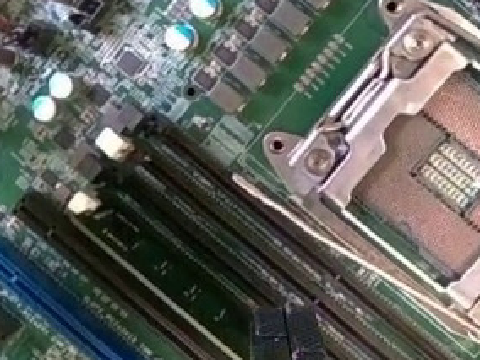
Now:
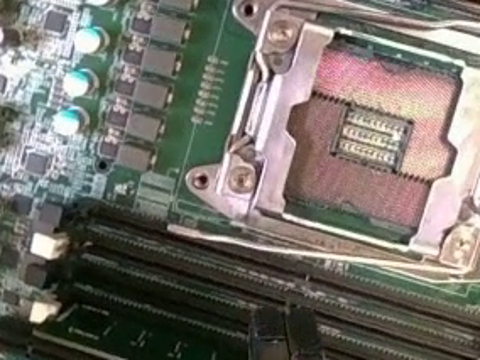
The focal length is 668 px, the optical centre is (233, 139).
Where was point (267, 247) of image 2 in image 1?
[313, 232]
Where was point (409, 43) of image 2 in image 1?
out of view
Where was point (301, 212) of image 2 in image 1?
[360, 215]
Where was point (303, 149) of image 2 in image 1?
[387, 158]
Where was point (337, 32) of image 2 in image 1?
[469, 64]
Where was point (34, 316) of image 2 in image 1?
[73, 204]
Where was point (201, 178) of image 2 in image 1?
[278, 143]
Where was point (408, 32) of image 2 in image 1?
out of view
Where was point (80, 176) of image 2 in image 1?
[165, 93]
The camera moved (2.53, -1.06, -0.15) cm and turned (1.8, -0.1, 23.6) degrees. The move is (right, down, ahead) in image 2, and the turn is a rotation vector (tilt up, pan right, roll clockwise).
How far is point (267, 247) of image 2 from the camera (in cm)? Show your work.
In image 1: (313, 232)
Lens distortion: small
Corrected for the turn = (313, 232) rotated by (-1.8, 0.1, -23.6) degrees = (349, 213)
Shift in x = 349 − 267 = 82 px
Pixels from centre = 349 − 233 = 116 px
Depth = (focal length × move right − pixels from centre × move ahead) ÷ shift = (668 × 2.53 − 116 × (-0.15)) ÷ 82 = (1690.04 − (-17.4)) ÷ 82 = 1707.44 ÷ 82 = 20.8 cm
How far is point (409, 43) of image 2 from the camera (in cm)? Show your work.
In image 1: out of view, so can't triangulate
Estimated depth ≈ 20.0 cm
